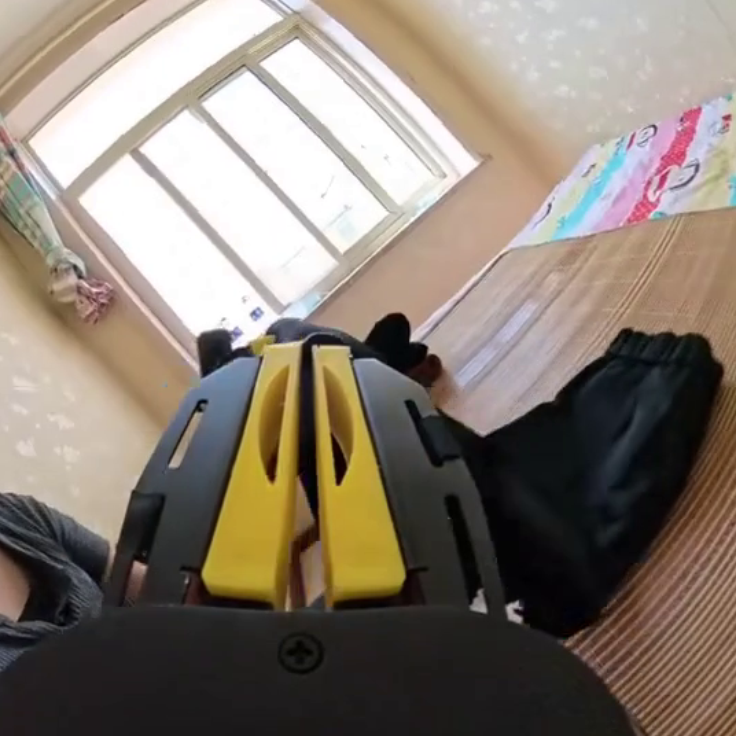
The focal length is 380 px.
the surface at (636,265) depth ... 0.62 metres
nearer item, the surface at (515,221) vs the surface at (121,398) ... the surface at (121,398)
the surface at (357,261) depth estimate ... 1.64 metres
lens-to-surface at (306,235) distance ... 1.67 metres
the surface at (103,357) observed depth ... 1.38 metres
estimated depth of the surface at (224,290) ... 1.60 metres
